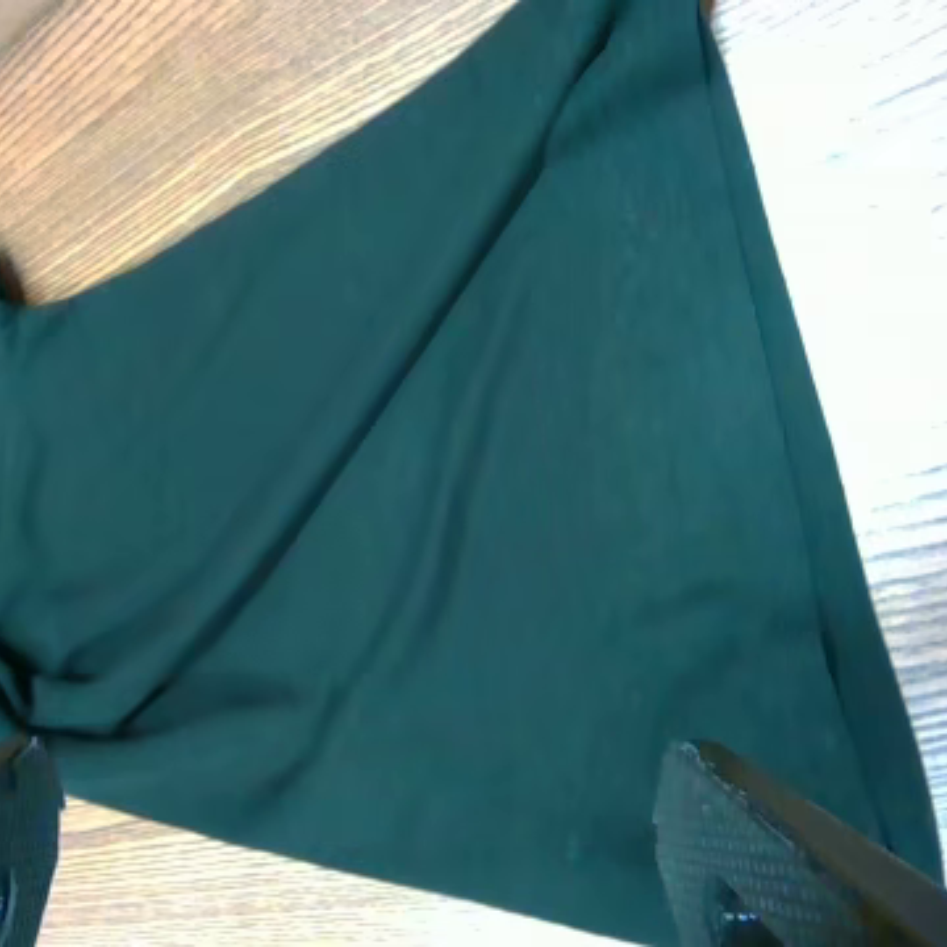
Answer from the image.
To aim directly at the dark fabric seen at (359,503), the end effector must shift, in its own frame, down.
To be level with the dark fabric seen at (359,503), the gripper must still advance 282 mm.
